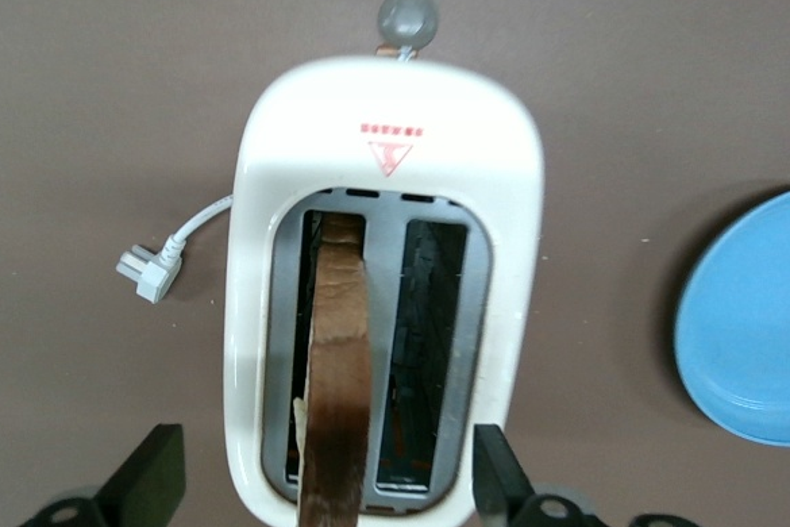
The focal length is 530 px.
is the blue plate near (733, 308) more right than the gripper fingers Yes.
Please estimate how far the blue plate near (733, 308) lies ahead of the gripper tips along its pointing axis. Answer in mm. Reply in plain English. Measured along the approach axis, the fingertips are short of the blue plate near (733, 308) by 216 millimetres.
